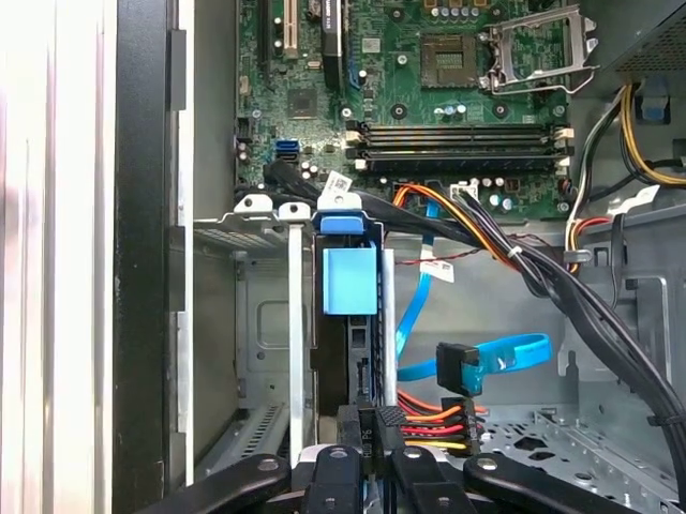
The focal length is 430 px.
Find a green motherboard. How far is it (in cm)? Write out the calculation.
Position in the image: (420, 58)
Opposite edges: (238, 111), (566, 111)
Size in the image = 566 - 238 = 328 px
Physical size ≈ 24.1 cm
Distance from the camera = focal length * physical size / size in the image = 430 * 24.1 / 328 = 31.6 cm
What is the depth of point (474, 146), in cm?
30.6
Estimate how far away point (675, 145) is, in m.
0.319
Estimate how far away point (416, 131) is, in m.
0.307
